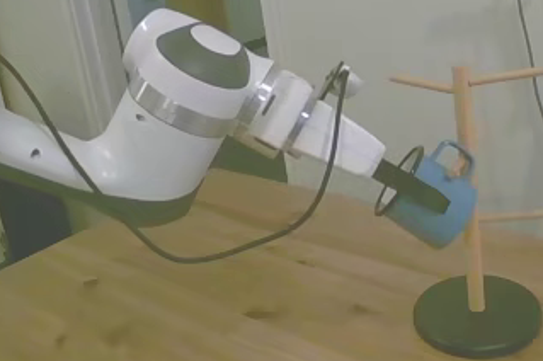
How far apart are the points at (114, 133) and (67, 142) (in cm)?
3.9
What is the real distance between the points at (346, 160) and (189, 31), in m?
0.174
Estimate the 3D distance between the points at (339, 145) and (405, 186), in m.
0.122
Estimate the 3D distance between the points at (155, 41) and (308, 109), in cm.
14.5
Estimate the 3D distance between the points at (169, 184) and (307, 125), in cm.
12.9
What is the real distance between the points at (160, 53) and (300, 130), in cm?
13.8
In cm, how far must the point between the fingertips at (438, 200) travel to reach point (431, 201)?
1.3
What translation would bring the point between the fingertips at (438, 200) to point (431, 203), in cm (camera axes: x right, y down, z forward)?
-0.9, 0.2, -0.9
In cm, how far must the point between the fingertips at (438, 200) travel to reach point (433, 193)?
1.4
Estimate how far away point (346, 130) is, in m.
0.585
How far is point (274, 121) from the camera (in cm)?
59.4
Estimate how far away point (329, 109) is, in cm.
58.9
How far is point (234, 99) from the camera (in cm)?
56.5
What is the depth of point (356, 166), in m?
0.582
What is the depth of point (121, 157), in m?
0.561
